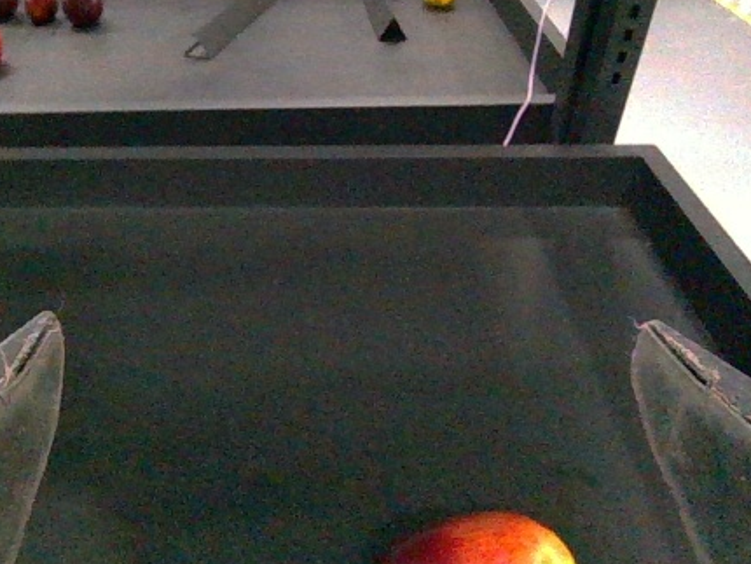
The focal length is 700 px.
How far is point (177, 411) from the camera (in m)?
0.57
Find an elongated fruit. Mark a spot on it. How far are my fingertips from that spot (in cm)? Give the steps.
Where the fingertips would meet: at (345, 344), depth ≈ 10.0 cm
Elongated fruit: at (493, 554), depth ≈ 41.9 cm
Ahead = object depth − fingertip depth = 41.9 − 10.0 = 31.9 cm
Right of the fingertips ≈ 11.5 cm
Down from the fingertips ≈ 20.0 cm
Straight-line distance = √(ahead² + right² + down²) = √(31.9² + 11.5² + 20.0²) = 39.4 cm
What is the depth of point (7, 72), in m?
1.10
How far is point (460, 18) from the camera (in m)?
1.26
